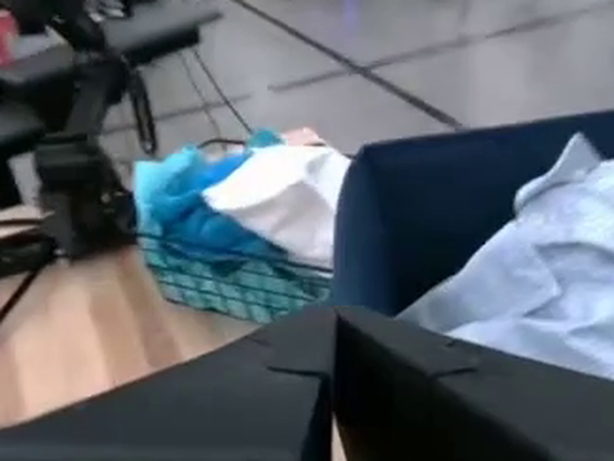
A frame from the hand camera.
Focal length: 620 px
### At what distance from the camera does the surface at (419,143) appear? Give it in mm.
493 mm

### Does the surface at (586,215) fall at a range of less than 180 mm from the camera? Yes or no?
no

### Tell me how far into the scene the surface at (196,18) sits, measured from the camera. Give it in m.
1.276 m

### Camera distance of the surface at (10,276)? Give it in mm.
798 mm

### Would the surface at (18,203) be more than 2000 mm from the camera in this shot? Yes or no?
no

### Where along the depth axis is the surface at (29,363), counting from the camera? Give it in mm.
674 mm

